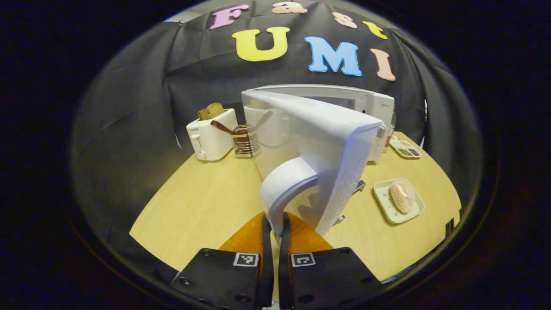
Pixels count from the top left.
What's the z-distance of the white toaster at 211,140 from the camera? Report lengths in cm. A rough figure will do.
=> Around 46 cm.
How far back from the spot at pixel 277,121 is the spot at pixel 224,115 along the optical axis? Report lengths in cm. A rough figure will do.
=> Around 37 cm.
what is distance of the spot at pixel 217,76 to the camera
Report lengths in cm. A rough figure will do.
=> Around 65 cm.
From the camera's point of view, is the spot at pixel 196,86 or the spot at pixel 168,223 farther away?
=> The spot at pixel 196,86.
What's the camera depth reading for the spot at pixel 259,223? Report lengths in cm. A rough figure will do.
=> Around 11 cm.
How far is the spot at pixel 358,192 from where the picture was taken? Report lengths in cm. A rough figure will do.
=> Around 31 cm.
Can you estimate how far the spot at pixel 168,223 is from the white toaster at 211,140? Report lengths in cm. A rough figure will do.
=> Around 35 cm.
